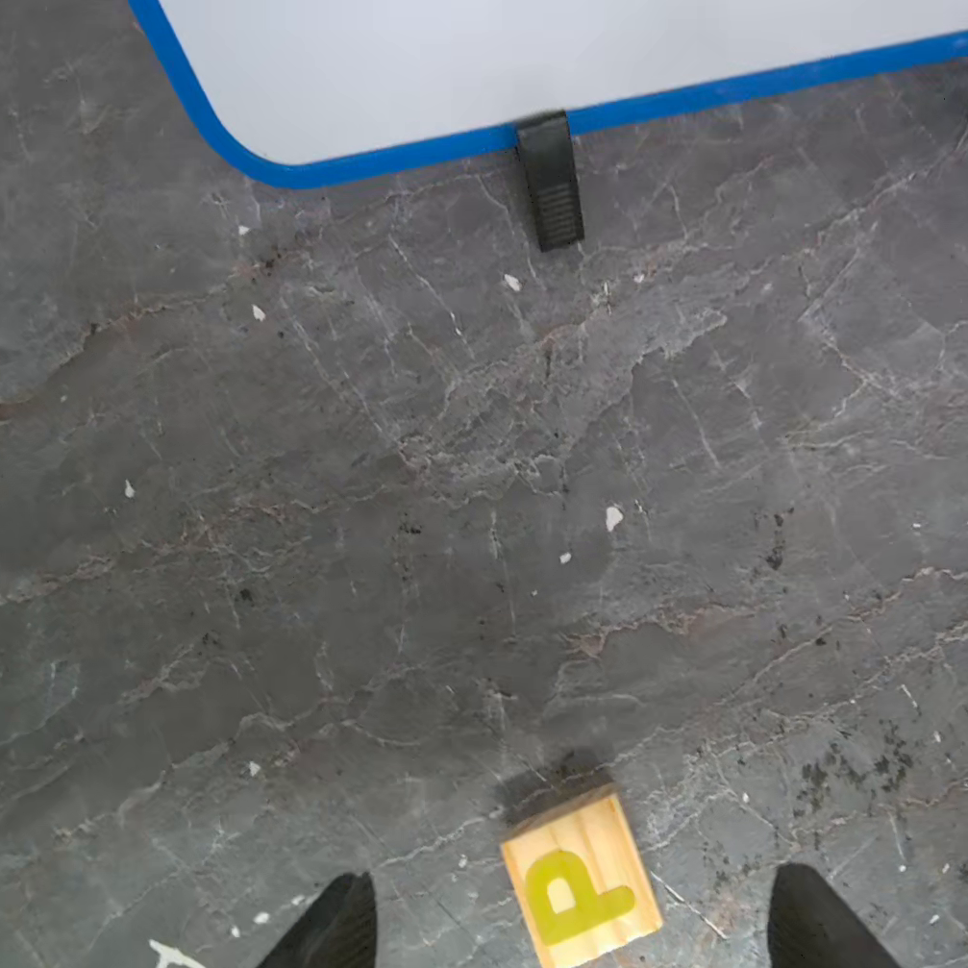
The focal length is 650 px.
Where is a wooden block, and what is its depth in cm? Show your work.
Position in the image: (570, 854)
Edge pixels: (520, 903), (639, 858)
Span in pixels = √((639 - 520)² + (903 - 858)²) = 127 px
Real span ≈ 2.9 cm
Distance = focal length · real span / span in pixels = 650 · 2.9 / 127 = 14.8 cm
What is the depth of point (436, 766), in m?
0.166
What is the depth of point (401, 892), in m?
0.163
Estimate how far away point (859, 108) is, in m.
0.187
